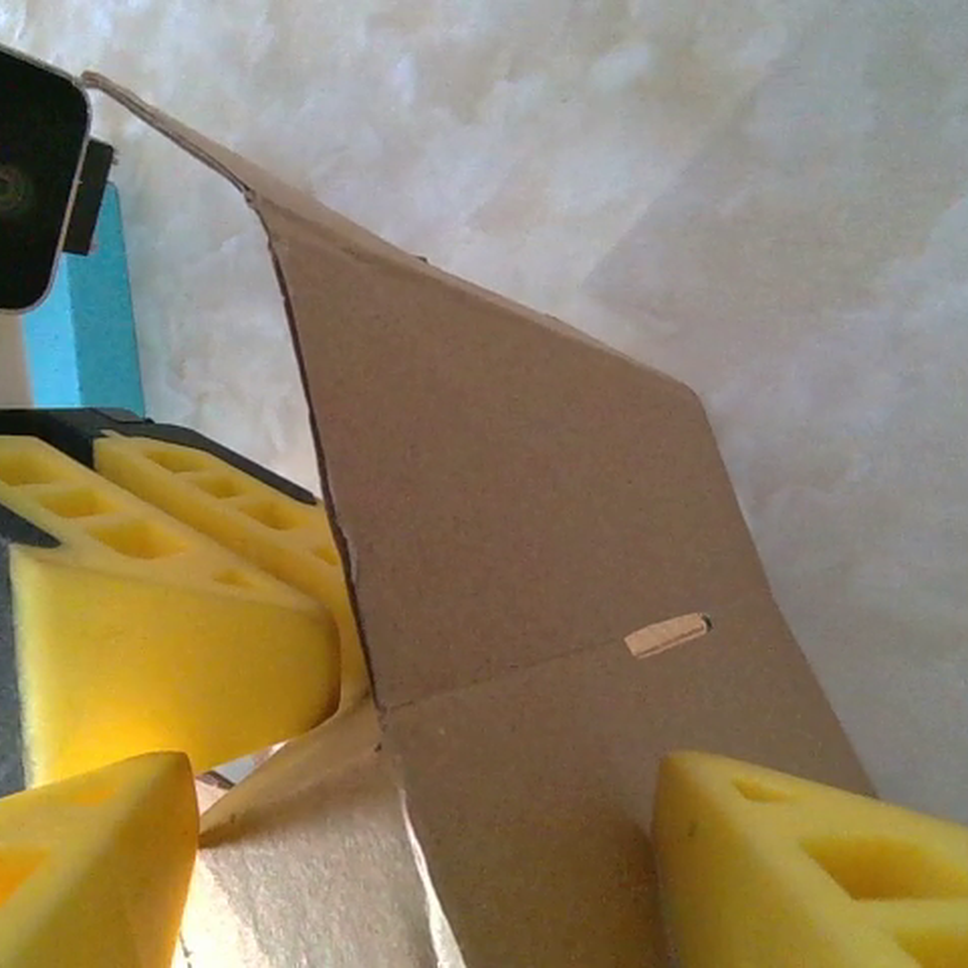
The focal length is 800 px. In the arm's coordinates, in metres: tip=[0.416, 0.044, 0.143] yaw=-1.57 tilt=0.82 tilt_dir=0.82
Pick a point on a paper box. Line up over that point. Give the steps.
Paper box: at (545, 535)
Where the gripper would land: (427, 792)
Offset right in the picture ≈ 0.007 m
Offset up in the picture ≈ 0.030 m
Picture right, in the arm's axes = (cos(yaw), sin(yaw)) = (cos(-1.57), sin(-1.57)) = (0.001, -1.000)
Picture up, in the arm's axes = (-sin(yaw), cos(yaw)) = (1.000, 0.001)
Move = offset right × picture right + offset up × picture up = 0.007 × (0.001, -1.000) + 0.030 × (1.000, 0.001) = (0.030, -0.007) m
Target = tip + move = (0.416, 0.044) + (0.030, -0.007) = (0.446, 0.037) m
Length of the move = √(0.030² + (-0.007)²) = 0.031 m
Lined up before the move (within 0.02 m)? 0.031 ≥ 0.02, so no
